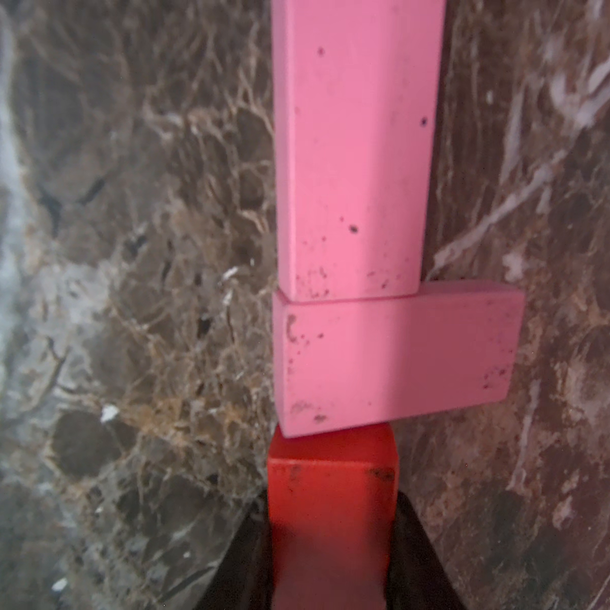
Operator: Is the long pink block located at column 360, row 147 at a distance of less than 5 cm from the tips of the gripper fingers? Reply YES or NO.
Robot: NO
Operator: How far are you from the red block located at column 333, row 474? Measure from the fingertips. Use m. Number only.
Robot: 0.027
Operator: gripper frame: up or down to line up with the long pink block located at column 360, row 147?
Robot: up
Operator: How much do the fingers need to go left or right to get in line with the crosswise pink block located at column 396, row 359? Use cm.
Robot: 1.6 right
